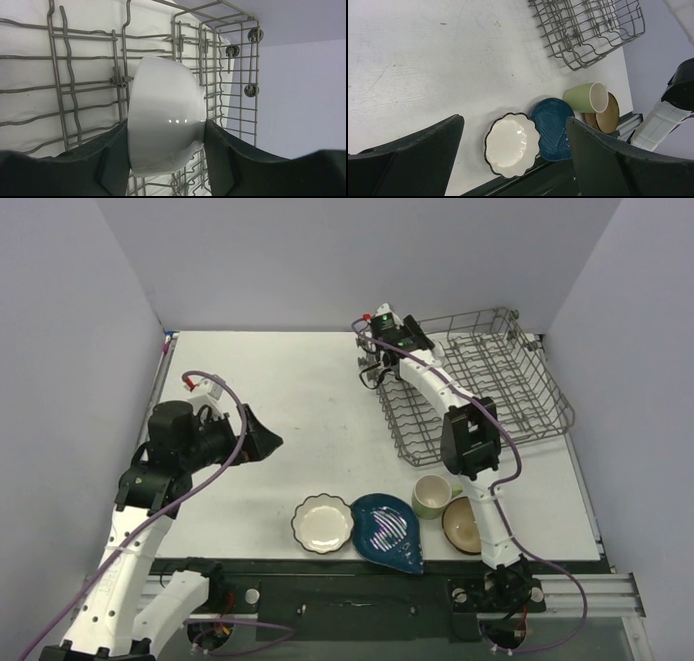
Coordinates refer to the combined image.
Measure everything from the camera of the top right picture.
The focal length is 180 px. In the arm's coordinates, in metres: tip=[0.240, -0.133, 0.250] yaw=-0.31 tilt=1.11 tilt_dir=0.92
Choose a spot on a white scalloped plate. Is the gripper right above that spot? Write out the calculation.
White scalloped plate: pixel (511, 145)
Where the gripper would land: (450, 119)
Gap right in the picture ≈ 0.143 m
Gap up in the picture ≈ -0.058 m
Picture right, in the arm's axes = (cos(yaw), sin(yaw)) = (cos(-0.31), sin(-0.31)) = (0.952, -0.305)
Picture up, in the arm's axes = (-sin(yaw), cos(yaw)) = (0.305, 0.952)
Move = gap right × picture right + gap up × picture up = 0.143 × (0.952, -0.305) + (-0.058) × (0.305, 0.952) = (0.118, -0.099) m
Goal = tip + move = (0.240, -0.133) + (0.118, -0.099) = (0.358, -0.232) m
Length of the move = √(0.118² + (-0.099)²) = 0.154 m
Lined up (within 0.02 m)? 0.154 ≥ 0.02, so no
